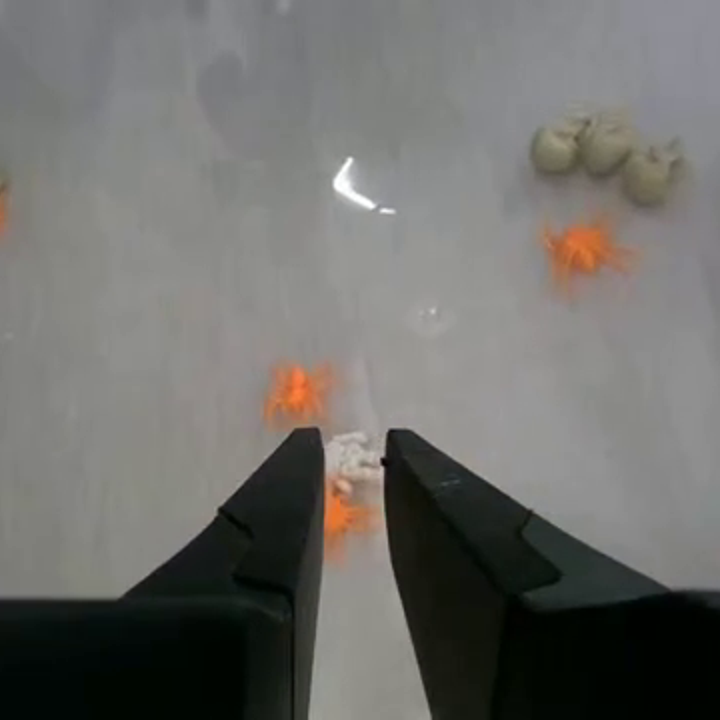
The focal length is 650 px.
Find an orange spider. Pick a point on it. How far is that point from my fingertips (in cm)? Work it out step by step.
Where the fingertips would meet: at (367, 466), depth ≈ 10.9 cm
Orange spider: at (581, 249), depth ≈ 22.4 cm
Ahead = object depth − fingertip depth = 22.4 − 10.9 = 11.5 cm
Right of the fingertips ≈ 8.5 cm
Down from the fingertips ≈ -5.5 cm
Total distance = √(ahead² + right² + down²) = √(11.5² + 8.5² + (-5.5)²) = 15.3 cm
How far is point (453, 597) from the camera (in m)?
0.075
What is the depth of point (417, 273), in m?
0.244
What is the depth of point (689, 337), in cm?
20.3
